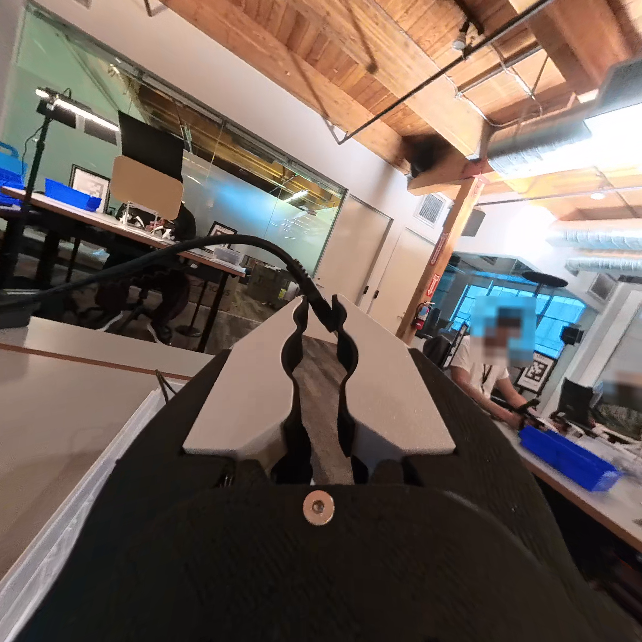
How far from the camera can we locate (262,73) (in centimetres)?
327.0

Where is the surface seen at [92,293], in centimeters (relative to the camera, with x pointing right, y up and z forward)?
(-235.6, 28.1, 277.7)

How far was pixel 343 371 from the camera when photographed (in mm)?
3592

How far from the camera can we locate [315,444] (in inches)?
71.09

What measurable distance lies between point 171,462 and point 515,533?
0.07m

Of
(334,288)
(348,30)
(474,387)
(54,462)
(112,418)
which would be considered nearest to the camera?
(54,462)

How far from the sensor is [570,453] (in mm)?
1101

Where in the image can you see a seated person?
[486,385]

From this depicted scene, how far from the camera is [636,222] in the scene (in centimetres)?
319.1

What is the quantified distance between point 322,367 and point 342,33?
10.821 ft

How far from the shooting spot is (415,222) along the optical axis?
4710 millimetres

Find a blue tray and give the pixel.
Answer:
(569, 462)

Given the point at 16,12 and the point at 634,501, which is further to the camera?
the point at 16,12

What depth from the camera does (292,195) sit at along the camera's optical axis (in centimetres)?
397.4

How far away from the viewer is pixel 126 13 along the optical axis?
276.5cm

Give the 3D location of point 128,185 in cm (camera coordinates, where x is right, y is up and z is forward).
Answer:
(-105.5, 74.5, 148.0)

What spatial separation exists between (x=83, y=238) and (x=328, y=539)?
2.03m

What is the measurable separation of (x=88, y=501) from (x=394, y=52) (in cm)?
369.4

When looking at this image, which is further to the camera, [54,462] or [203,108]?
[203,108]
